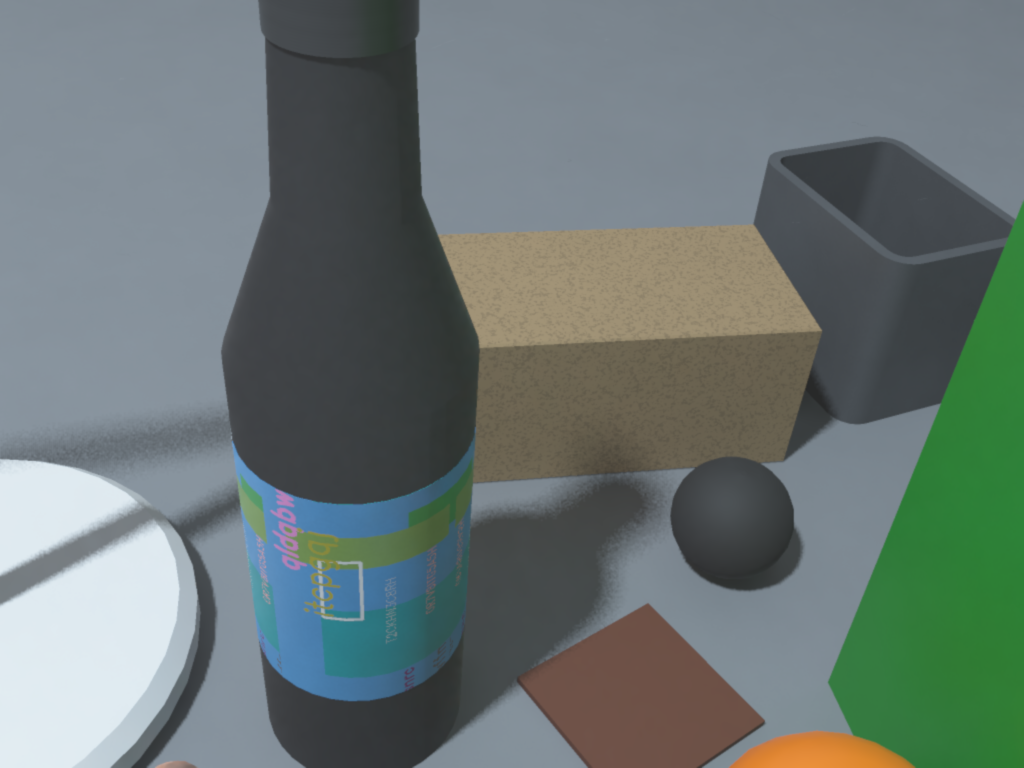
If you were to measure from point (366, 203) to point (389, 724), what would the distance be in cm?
15.8

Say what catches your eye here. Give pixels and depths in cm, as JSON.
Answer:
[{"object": "tile", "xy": [639, 698], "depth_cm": 34.4}, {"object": "box", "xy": [630, 348], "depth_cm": 38.8}]

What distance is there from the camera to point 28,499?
37.3 cm

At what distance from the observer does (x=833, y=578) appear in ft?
1.288

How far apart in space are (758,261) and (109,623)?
0.889 feet

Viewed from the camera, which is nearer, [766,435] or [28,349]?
[766,435]

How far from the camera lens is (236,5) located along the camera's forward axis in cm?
78.5

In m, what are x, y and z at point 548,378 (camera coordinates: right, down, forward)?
(0.013, -0.002, 0.391)

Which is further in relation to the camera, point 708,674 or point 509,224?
point 509,224

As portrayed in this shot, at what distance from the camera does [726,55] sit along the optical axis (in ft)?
2.526

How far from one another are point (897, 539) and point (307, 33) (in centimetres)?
21.3

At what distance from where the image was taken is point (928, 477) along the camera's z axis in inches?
11.41

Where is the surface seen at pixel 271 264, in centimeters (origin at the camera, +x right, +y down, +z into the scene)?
(-5.0, -2.5, 22.6)

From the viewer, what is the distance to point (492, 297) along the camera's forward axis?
40.0 cm

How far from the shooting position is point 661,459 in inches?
16.81

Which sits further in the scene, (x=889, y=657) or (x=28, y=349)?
(x=28, y=349)

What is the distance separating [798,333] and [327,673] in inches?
8.31

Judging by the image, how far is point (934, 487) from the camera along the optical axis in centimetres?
28.7
